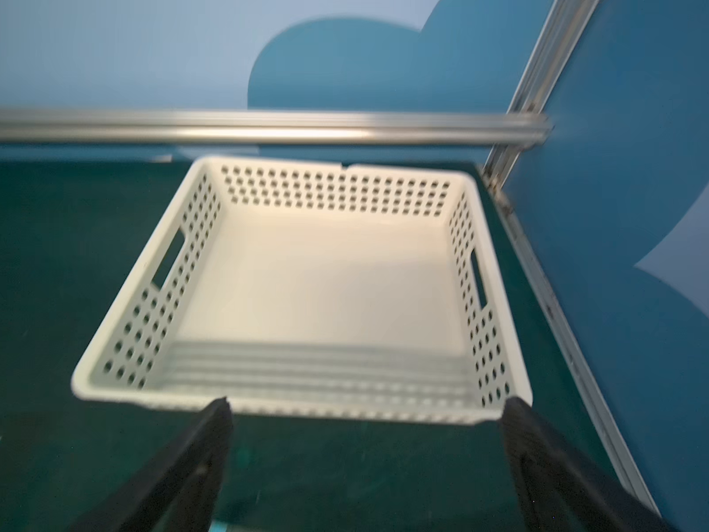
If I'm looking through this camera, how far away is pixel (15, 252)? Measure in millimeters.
374 millimeters.
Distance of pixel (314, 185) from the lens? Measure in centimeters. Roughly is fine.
37 centimeters.
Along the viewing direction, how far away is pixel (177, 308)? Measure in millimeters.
329 millimeters.
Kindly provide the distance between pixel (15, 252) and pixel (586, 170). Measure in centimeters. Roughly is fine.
68 centimeters.
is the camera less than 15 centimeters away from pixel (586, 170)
No.
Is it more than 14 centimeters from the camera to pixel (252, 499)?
Yes.
